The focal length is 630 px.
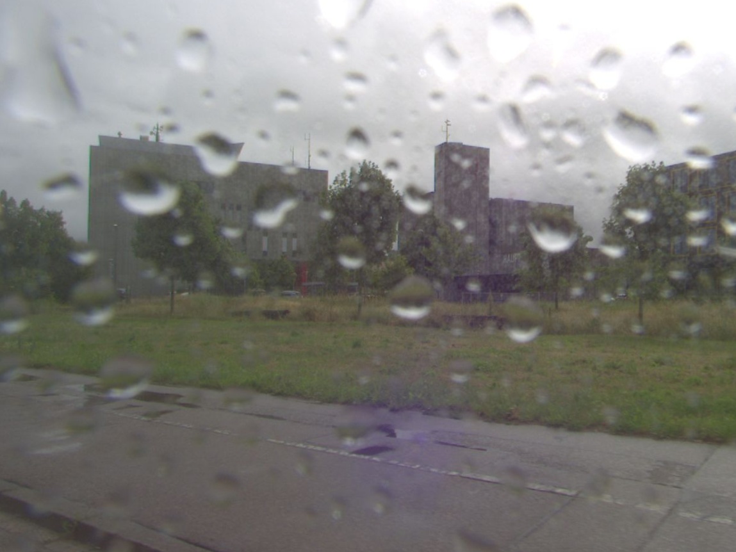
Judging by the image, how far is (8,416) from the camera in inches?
293

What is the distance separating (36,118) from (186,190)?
747 inches

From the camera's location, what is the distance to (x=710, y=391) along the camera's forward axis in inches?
329

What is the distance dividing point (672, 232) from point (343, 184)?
1338 cm

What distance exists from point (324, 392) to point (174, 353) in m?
6.30

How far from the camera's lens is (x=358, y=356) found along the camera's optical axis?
12.9 meters

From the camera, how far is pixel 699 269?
212 feet

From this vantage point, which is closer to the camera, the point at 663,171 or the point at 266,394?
the point at 266,394

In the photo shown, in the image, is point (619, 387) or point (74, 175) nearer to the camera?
point (619, 387)

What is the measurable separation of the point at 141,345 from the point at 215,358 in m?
4.08

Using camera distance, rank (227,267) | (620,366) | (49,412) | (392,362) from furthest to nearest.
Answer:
(227,267)
(392,362)
(620,366)
(49,412)

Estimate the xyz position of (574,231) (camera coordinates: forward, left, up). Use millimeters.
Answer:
(35147, -11928, 2484)

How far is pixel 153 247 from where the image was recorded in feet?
108

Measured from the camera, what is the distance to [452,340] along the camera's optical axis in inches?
707

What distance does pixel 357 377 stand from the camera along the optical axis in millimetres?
9805

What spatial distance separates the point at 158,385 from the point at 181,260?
993 inches

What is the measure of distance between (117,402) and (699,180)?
229ft

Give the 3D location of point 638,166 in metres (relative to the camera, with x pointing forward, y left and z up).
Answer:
(19.22, -8.68, 3.41)

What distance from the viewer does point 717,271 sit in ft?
204

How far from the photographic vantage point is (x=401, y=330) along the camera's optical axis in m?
22.4

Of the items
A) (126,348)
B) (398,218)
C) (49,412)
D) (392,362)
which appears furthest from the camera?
(398,218)

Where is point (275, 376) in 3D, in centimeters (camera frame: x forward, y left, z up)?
(983, 137, -146)
